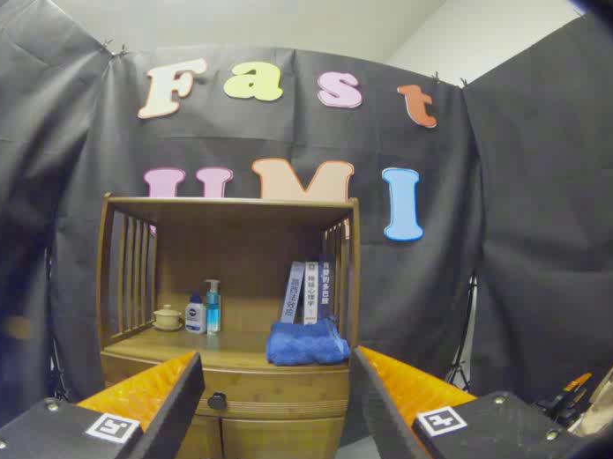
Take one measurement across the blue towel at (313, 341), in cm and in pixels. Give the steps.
Physical span ≈ 16.1 cm
Edge pixels: (266, 346), (343, 339)
Apparent span = √((343 - 266)² + (346 - 339)²) = 77 px
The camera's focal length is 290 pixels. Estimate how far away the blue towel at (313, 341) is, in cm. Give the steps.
Depth = focal length · physical span / apparent span = 290 · 16.1 / 77 = 60.6 cm
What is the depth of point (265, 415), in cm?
50.7
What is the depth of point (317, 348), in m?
0.55
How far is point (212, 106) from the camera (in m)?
0.97
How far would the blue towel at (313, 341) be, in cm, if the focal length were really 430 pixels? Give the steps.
Depth = focal length · physical span / apparent span = 430 · 16.1 / 77 = 89.9 cm
